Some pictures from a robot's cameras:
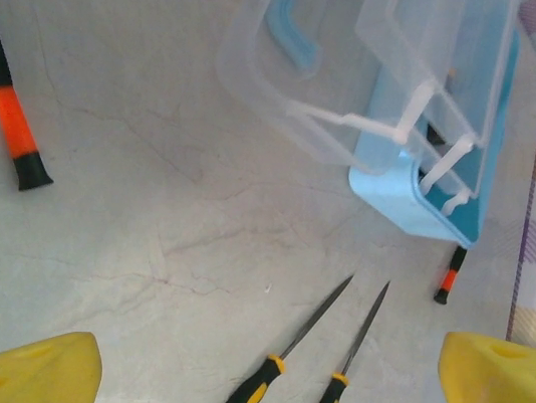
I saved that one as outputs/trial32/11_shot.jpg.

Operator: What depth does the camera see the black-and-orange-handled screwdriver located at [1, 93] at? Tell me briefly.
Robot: Maybe 7.1 inches.
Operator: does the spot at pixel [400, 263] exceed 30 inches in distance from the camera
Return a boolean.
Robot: false
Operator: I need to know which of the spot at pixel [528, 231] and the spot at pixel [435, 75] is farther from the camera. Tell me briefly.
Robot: The spot at pixel [528, 231] is more distant.
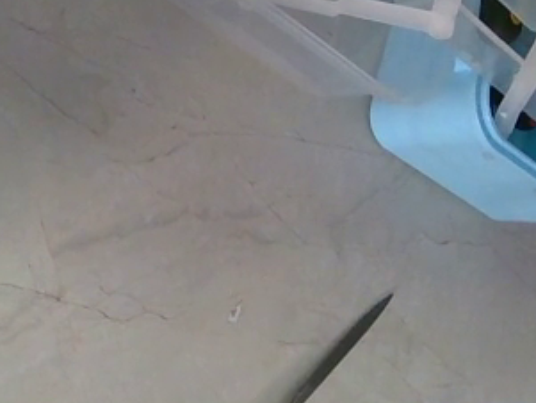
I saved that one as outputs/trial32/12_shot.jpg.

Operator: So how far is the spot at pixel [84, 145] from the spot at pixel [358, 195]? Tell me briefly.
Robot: roughly 6.3 inches
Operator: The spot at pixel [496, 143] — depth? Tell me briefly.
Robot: About 13.1 inches.
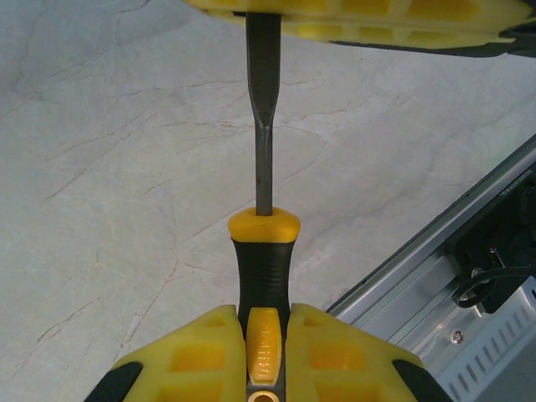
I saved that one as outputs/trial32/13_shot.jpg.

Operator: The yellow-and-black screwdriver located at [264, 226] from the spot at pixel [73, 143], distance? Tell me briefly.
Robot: They're about 6.4 inches apart.
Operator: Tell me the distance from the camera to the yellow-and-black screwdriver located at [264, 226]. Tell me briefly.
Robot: Around 3.0 inches.
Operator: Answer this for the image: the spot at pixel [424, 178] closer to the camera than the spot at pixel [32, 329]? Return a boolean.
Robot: false
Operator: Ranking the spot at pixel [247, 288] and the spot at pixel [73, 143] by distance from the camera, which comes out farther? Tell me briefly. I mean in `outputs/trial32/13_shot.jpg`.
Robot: Farther: the spot at pixel [73, 143]
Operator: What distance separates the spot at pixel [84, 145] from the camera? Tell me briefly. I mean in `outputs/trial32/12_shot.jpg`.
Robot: I'd estimate 10.7 inches.
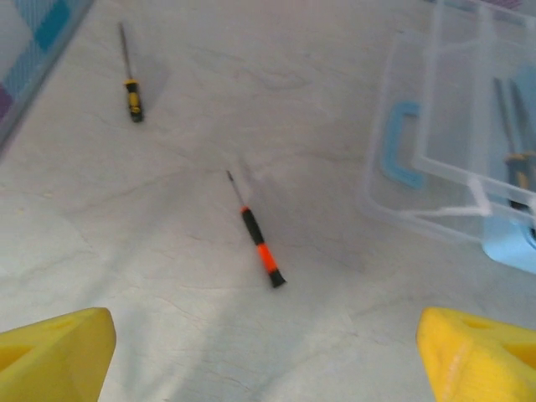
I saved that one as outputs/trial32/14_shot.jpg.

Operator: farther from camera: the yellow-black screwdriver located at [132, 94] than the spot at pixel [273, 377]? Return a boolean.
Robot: true
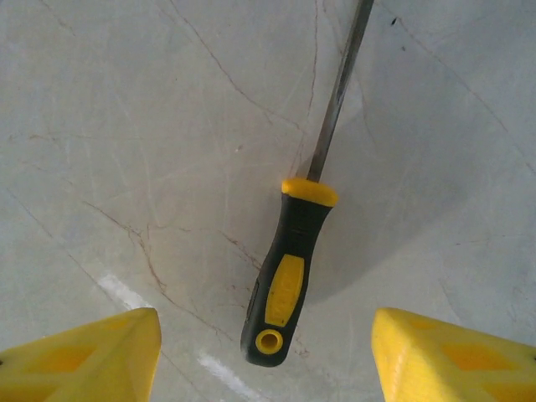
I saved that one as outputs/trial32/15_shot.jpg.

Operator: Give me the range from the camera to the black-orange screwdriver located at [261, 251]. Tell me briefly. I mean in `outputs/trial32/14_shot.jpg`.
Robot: It's 14.0 inches away.
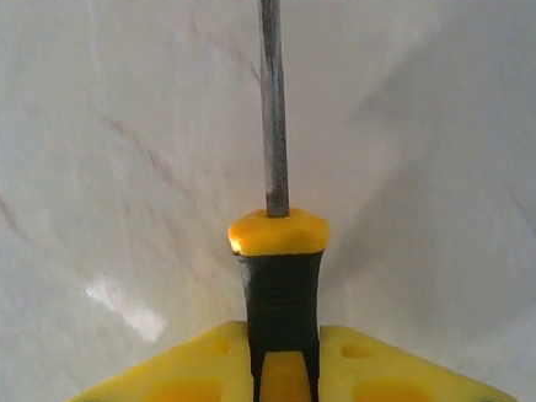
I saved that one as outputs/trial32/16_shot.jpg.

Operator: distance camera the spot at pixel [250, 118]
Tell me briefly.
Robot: I'd estimate 3.5 inches.
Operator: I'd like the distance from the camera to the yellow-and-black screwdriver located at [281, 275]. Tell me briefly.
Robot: The yellow-and-black screwdriver located at [281, 275] sits about 3.1 inches away.
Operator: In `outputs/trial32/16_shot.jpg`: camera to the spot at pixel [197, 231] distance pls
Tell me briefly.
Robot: Depth: 3.8 inches.
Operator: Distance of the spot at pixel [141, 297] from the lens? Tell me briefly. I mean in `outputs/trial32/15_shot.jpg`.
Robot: 4.4 inches or so.
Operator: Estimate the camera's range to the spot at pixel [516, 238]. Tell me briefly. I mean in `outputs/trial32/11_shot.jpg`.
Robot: Roughly 27.7 inches from the viewpoint.
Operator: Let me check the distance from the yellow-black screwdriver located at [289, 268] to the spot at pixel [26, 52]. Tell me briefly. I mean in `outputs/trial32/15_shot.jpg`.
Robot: Estimated: 3.9 inches.
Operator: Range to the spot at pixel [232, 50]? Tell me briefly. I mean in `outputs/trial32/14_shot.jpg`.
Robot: Somewhere near 18.2 inches.
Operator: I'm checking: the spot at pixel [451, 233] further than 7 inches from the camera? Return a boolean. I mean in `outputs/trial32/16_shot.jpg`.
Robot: false
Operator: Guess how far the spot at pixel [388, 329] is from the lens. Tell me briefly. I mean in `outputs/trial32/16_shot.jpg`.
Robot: Somewhere near 3.9 inches.
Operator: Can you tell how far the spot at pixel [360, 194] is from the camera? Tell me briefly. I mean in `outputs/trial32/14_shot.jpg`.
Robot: The spot at pixel [360, 194] sits about 15.9 inches away.
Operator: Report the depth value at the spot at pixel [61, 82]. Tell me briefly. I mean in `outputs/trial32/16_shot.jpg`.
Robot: Roughly 3.6 inches from the viewpoint.
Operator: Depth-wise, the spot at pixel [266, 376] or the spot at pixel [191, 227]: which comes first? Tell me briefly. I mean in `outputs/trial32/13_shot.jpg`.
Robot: The spot at pixel [266, 376] is closest.
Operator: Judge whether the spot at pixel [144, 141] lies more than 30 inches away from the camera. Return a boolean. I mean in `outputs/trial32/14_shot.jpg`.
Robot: false
